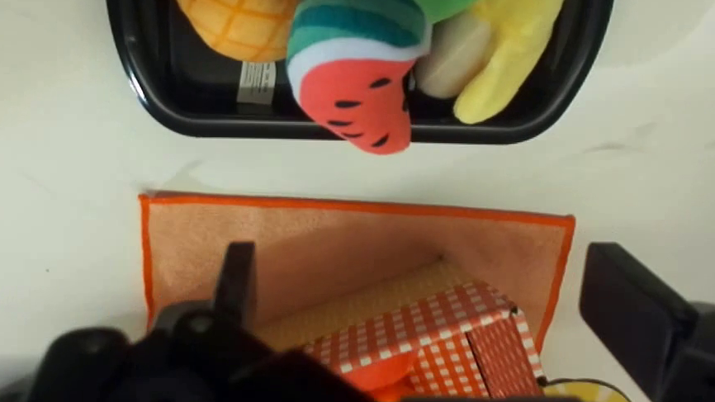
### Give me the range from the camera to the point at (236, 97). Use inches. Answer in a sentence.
The distance from the camera to the point at (236, 97) is 13.6 inches.

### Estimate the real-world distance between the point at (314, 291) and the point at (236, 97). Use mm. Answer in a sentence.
The point at (314, 291) and the point at (236, 97) sit about 142 millimetres from each other.

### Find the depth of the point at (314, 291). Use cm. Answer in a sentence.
The point at (314, 291) appears at a camera distance of 40.6 centimetres.

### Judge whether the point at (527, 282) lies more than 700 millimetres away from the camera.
no

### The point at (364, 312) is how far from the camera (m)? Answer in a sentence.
In camera coordinates, the point at (364, 312) has a depth of 0.367 metres.

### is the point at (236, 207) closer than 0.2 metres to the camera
no

